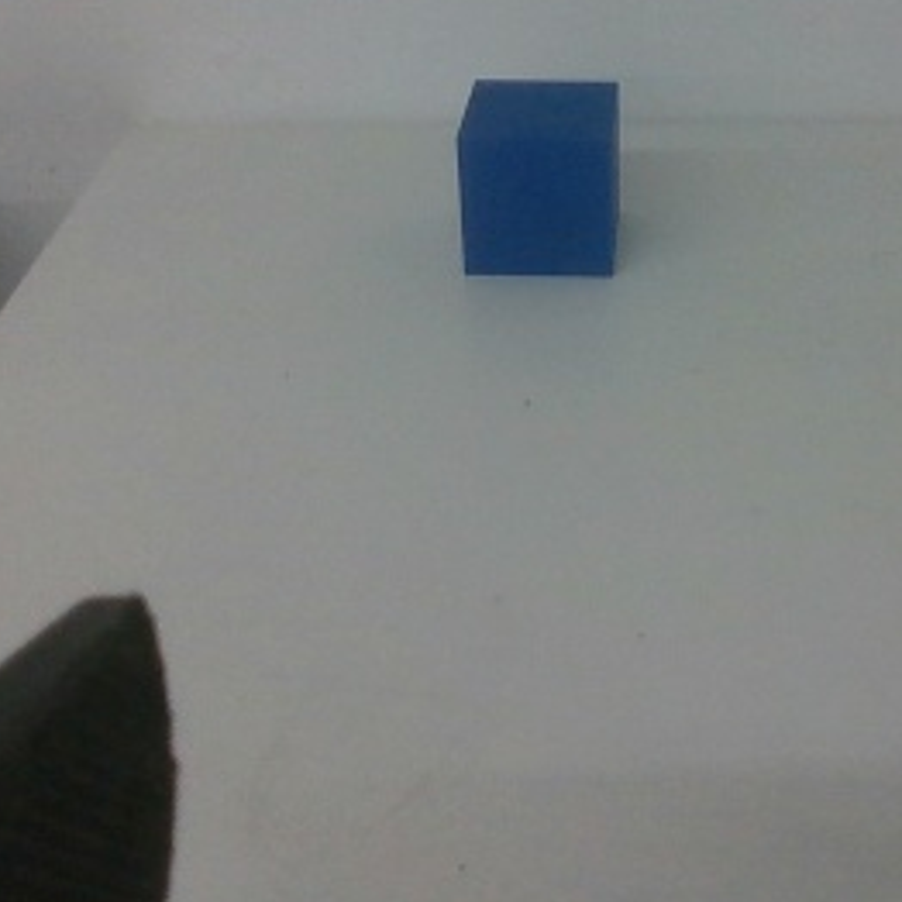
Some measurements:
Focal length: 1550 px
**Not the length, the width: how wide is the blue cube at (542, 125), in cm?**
Probably around 5.1cm.

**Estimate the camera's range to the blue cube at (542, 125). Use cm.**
51.4cm from the camera.

